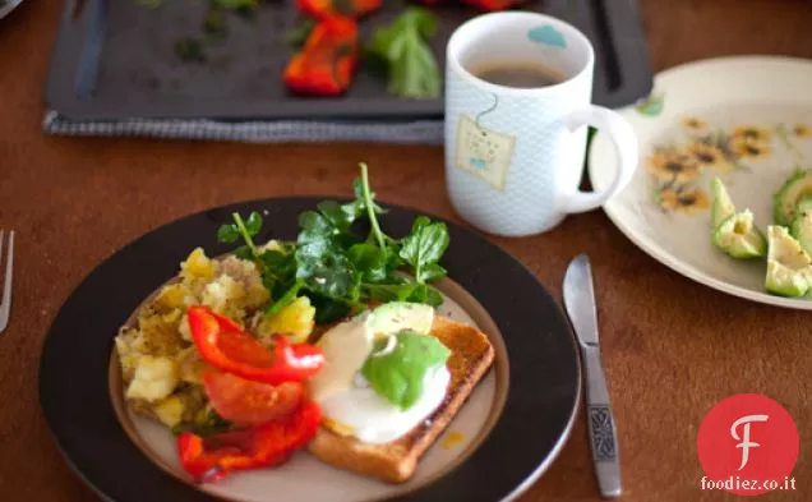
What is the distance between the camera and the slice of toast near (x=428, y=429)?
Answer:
~0.703 m.
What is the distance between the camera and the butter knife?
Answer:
~0.756 m.
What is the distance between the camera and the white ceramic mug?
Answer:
~0.804 m.
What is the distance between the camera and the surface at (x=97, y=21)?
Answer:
~1.032 m.
